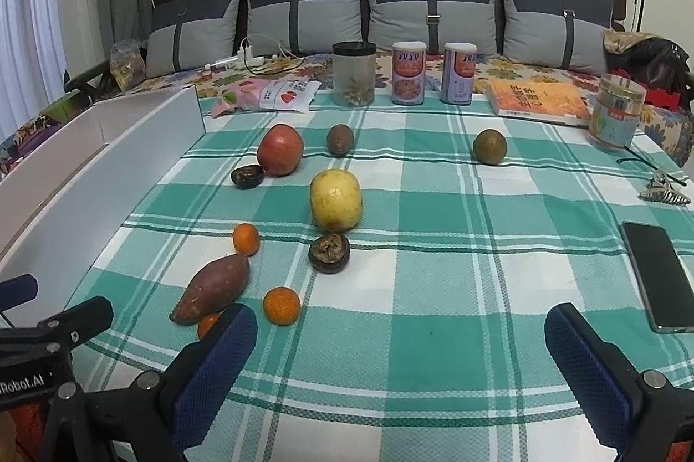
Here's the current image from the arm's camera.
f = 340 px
If the sweet potato had to be moved to sit on the centre marker, should it go right or left?
right
If the sweet potato should be pushed away from the dark wrinkled fruit at x=330, y=252, do the fingers go on its left or right side in the camera image?
right
If pixel rows were numbered from the bottom of the photo upward, which of the red fruit at x=281, y=149 or the sweet potato would sit on a higher-numbered row?
the red fruit
Moving straight from the camera at a steady speed, which of the red fruit at x=281, y=149 or the sweet potato would be reached later?
the red fruit
